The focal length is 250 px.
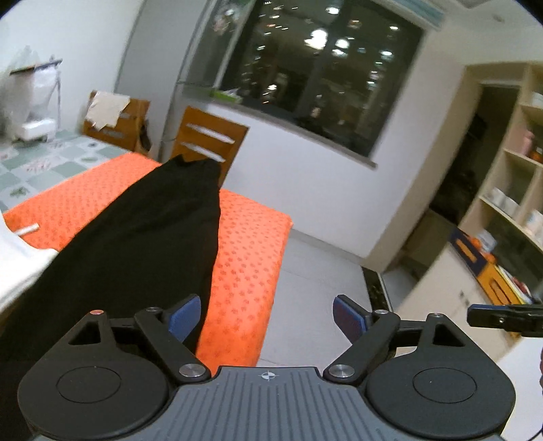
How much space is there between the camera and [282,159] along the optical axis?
6.649 ft

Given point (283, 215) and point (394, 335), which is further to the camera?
point (283, 215)

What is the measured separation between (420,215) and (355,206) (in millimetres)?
665

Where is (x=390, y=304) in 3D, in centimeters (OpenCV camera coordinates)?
(107.7, 59.6, 199.9)

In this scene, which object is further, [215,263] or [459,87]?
[459,87]

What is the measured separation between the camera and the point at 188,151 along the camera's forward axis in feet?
4.509

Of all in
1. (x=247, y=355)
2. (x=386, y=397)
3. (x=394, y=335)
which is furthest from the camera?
(x=247, y=355)

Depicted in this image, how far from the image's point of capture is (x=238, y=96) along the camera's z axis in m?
1.849

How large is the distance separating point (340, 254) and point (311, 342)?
1167mm

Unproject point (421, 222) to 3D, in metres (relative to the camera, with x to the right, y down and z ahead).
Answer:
(1.713, -0.153, 2.473)

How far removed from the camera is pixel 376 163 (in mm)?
1930

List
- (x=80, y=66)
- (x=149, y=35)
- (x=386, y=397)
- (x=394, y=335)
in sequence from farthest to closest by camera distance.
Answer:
(x=149, y=35) → (x=80, y=66) → (x=394, y=335) → (x=386, y=397)

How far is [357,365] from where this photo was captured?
0.206 feet

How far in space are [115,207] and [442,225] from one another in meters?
3.013

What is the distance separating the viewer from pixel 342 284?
200.2 cm

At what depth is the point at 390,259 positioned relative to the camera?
2339 mm

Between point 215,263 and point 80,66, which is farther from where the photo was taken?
point 80,66

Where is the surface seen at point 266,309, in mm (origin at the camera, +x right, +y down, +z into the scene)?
(-1, 123, 420)

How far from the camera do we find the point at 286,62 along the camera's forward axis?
170.8cm

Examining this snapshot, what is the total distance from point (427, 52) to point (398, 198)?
1370 mm

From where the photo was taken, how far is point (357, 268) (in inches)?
91.20

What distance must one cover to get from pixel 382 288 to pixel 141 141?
2.245 metres

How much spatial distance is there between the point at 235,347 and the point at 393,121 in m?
2.078
